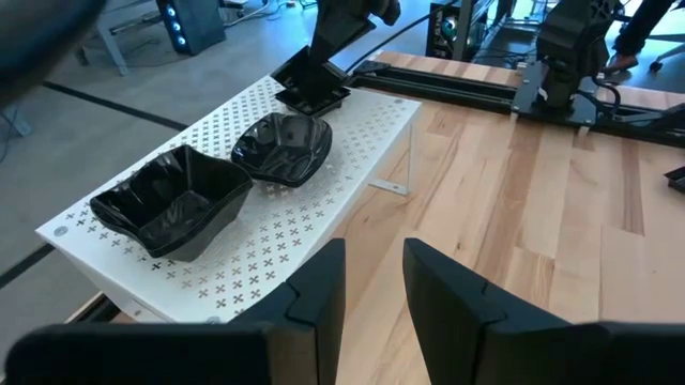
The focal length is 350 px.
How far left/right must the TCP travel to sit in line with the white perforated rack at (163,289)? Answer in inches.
Left by 5.3 in

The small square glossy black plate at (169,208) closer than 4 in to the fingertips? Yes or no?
No

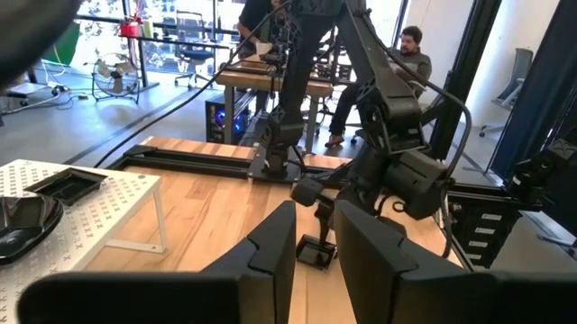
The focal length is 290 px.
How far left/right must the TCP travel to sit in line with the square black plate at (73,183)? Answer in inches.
Left by 11.5 in

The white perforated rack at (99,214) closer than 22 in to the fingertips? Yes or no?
Yes

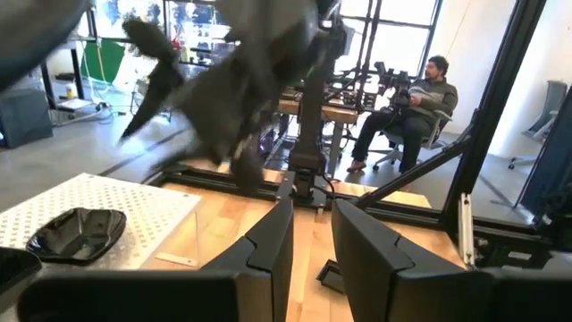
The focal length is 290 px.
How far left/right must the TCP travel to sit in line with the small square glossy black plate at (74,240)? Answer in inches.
Left by 10.1 in

